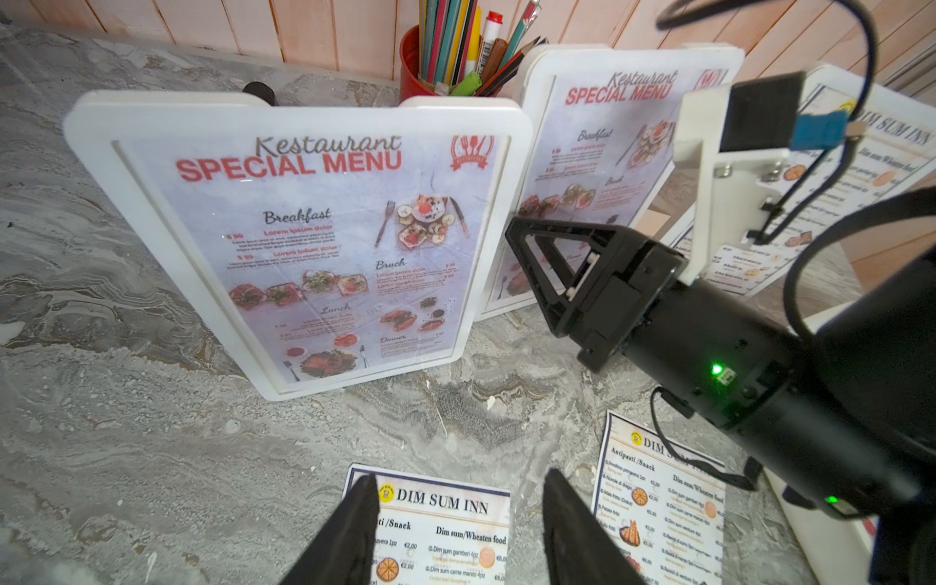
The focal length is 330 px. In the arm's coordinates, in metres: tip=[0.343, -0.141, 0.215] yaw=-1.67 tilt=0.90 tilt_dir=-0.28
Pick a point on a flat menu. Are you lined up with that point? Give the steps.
Flat menu: pixel (444, 505)
Spot straight below the gripper: (405, 462)
Offset right in the picture ≈ 0.034 m
Offset up in the picture ≈ -0.031 m
Picture right, in the arm's axes = (cos(yaw), sin(yaw)) = (cos(-1.67), sin(-1.67)) = (-0.099, -0.995)
Picture up, in the arm's axes = (-sin(yaw), cos(yaw)) = (0.995, -0.099)
Move = offset right × picture right + offset up × picture up = 0.034 × (-0.099, -0.995) + (-0.031) × (0.995, -0.099) = (-0.034, -0.031) m
Target = tip + move = (0.343, -0.141) + (-0.034, -0.031) = (0.309, -0.172) m
Distance to move = √((-0.034)² + (-0.031)²) = 0.046 m
Lined up (within 0.02 m)? 0.046 ≥ 0.02, so no
